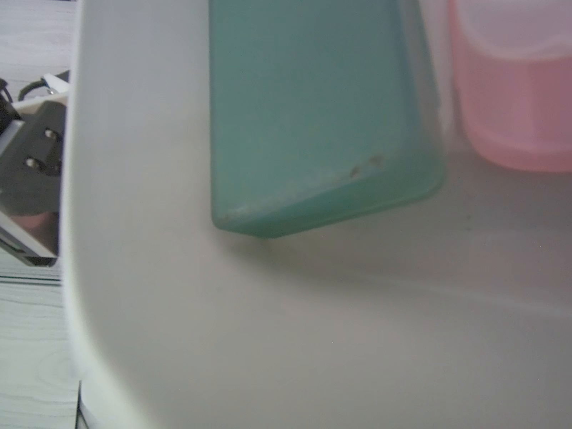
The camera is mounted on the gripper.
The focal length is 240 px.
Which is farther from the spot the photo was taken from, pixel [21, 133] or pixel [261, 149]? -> pixel [21, 133]
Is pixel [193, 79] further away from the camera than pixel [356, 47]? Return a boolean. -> true
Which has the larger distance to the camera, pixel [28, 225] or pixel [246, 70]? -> pixel [28, 225]
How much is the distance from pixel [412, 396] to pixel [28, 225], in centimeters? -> 20.6cm
